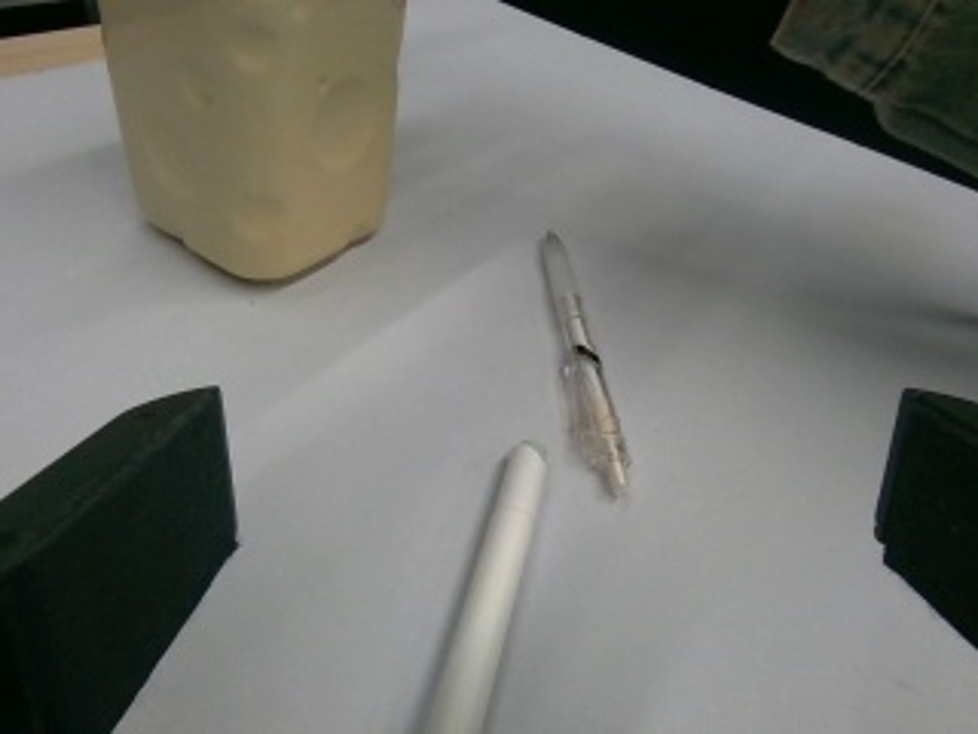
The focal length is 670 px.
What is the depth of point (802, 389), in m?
0.287
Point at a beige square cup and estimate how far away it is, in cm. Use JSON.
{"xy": [255, 81], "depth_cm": 20.2}
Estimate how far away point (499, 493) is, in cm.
20.8
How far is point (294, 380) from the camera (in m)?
0.234
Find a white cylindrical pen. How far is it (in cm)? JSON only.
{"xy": [466, 680], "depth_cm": 16.3}
